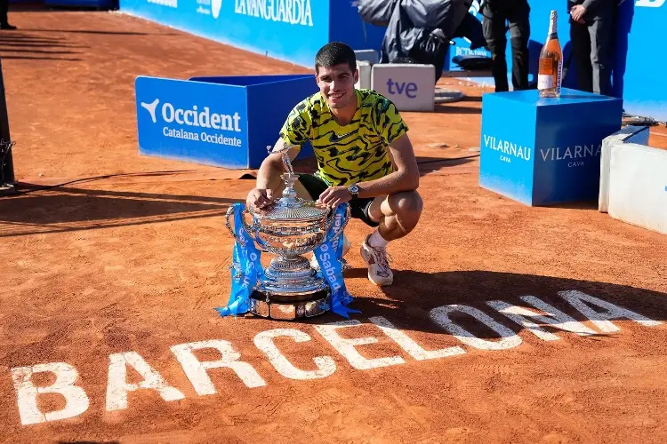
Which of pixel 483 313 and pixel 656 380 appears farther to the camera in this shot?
pixel 483 313

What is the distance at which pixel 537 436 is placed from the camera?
143 inches

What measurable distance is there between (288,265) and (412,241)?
1602mm

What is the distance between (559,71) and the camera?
760cm

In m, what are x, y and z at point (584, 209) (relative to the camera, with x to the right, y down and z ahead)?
(2.02, -0.10, 7.21)

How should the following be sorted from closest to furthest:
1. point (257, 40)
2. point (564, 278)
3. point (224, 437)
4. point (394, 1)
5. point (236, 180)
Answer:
point (224, 437) → point (564, 278) → point (236, 180) → point (394, 1) → point (257, 40)

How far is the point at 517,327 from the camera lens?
4793 mm

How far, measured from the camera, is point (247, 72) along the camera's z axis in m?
17.0

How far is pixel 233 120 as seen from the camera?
8656 millimetres

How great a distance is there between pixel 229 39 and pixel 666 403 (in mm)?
18011

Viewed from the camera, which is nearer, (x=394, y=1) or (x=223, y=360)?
(x=223, y=360)

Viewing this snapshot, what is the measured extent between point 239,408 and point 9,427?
3.12ft

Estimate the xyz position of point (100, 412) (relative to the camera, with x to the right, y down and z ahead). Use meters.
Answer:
(-1.00, 0.82, 3.85)

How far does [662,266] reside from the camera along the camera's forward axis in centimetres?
579

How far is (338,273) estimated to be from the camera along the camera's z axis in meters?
4.98

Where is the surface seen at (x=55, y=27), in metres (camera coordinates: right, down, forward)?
(-7.21, -5.07, 23.30)

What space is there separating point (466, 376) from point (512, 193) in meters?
3.56

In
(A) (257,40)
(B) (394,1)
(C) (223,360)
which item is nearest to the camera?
(C) (223,360)

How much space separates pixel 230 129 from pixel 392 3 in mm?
5480

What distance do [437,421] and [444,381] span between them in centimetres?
40

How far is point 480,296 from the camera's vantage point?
526cm

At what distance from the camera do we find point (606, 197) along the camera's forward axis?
704 cm
